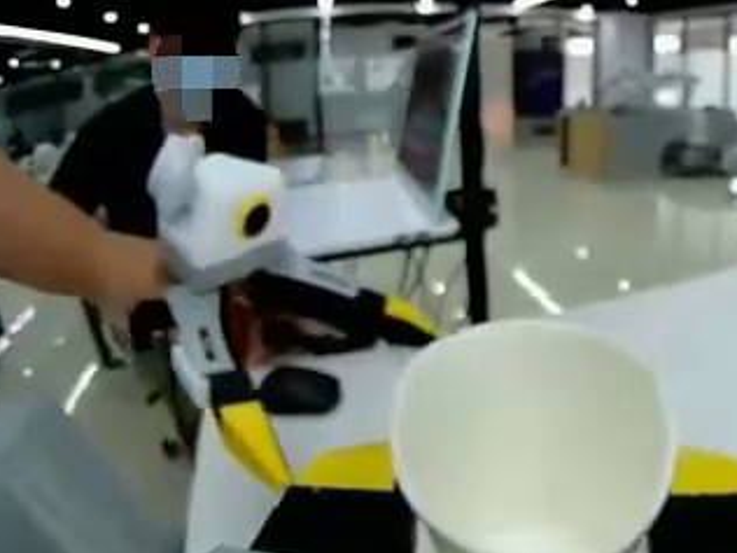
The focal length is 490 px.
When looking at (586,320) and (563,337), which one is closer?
(563,337)

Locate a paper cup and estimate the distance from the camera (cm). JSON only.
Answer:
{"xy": [535, 467], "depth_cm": 10.8}

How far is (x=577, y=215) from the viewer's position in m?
3.999

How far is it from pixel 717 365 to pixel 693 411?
4.01 inches

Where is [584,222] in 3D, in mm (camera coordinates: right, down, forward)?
(1761, -436, 3770)

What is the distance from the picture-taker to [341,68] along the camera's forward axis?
6.271 meters

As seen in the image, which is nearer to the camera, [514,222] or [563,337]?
[563,337]

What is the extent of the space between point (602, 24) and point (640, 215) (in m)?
2.907

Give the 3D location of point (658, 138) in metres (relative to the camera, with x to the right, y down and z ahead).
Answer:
(3.231, -1.568, 4.743)

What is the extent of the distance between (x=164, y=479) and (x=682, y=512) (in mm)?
1386

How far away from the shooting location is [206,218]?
0.267 m

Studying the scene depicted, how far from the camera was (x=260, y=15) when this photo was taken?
6251mm

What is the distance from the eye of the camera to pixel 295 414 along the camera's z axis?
1.667ft

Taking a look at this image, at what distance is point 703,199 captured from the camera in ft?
13.346

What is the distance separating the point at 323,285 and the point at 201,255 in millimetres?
91

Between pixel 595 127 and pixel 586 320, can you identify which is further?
pixel 595 127

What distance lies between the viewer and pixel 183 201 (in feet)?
0.871

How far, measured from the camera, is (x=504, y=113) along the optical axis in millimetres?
5978
